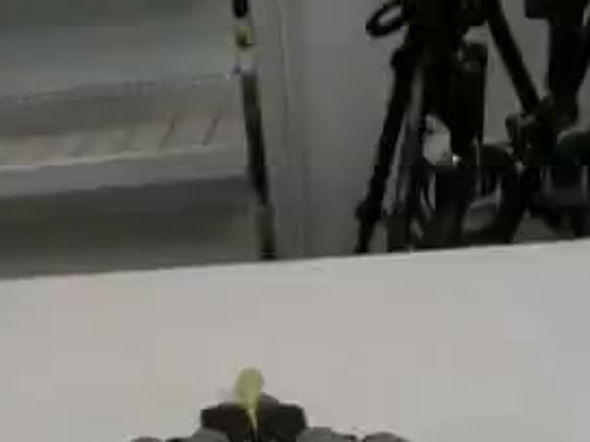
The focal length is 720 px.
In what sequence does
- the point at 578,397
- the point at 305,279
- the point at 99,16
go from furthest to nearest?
the point at 99,16 > the point at 305,279 > the point at 578,397

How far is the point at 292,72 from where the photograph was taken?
1296mm

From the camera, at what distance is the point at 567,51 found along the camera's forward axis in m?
0.96

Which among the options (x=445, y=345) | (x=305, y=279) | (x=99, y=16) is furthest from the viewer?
(x=99, y=16)

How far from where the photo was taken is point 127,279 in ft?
1.45

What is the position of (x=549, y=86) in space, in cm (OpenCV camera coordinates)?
(32.9, -17.4, 97.9)

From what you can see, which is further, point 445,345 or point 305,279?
point 305,279

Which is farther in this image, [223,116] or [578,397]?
[223,116]

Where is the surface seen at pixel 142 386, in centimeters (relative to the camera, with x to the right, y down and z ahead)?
(-7.3, 7.9, 33.7)

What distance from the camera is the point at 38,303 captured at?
424 mm

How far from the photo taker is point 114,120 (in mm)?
1061

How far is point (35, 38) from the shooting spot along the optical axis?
46.88 inches

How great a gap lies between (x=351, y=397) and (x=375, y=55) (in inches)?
41.12

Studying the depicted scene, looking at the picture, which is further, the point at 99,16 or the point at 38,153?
the point at 99,16

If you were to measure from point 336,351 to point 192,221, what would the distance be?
94.0 cm

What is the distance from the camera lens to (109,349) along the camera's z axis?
369 mm

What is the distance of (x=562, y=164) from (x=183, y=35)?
2.006 feet

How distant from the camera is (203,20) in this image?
1.17m

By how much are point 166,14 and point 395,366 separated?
0.96 m

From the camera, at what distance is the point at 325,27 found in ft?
4.22

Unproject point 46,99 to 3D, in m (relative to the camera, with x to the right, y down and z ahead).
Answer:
(-0.422, -0.206, 1.206)

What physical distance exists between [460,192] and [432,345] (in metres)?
0.58

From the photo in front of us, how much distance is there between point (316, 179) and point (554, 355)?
3.440 feet
